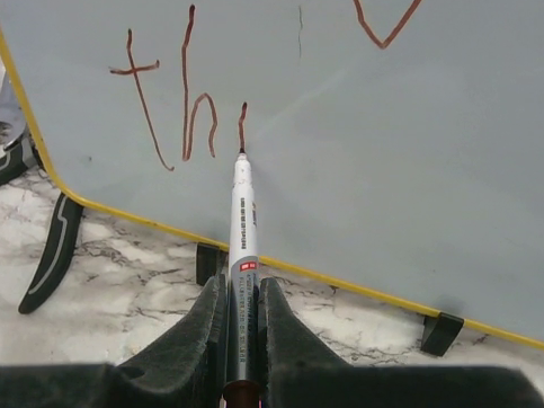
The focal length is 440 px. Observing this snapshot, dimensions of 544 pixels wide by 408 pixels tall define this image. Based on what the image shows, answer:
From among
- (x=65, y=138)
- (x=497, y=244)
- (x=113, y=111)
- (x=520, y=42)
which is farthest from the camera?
(x=65, y=138)

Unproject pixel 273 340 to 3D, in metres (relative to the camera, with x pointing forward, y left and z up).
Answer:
(0.091, 0.000, -0.029)

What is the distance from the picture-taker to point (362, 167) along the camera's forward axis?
200mm

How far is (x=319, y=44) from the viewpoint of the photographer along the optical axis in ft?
0.559

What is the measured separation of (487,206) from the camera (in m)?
0.191

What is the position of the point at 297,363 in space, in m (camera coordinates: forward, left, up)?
(0.079, -0.005, -0.029)

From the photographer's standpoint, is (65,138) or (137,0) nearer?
(137,0)

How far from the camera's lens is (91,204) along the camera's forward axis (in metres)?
0.288

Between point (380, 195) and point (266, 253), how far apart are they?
84mm

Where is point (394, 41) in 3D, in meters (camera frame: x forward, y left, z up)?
(0.160, -0.043, 0.057)

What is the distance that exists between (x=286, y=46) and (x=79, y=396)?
16.2 cm

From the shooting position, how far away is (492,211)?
191 millimetres

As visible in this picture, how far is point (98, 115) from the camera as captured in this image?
0.234 metres

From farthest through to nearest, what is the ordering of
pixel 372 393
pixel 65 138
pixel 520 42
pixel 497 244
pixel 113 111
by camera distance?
pixel 65 138, pixel 113 111, pixel 497 244, pixel 520 42, pixel 372 393

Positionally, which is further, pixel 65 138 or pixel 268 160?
pixel 65 138

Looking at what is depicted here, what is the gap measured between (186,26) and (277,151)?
66mm

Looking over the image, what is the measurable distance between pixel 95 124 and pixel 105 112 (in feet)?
0.044

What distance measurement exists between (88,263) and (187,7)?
184mm

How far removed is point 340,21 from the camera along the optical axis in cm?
16.2

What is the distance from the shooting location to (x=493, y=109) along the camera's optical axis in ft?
0.536

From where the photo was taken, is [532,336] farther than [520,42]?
Yes

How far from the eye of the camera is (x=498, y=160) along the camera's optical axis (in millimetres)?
175

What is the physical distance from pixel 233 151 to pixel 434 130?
0.307 ft
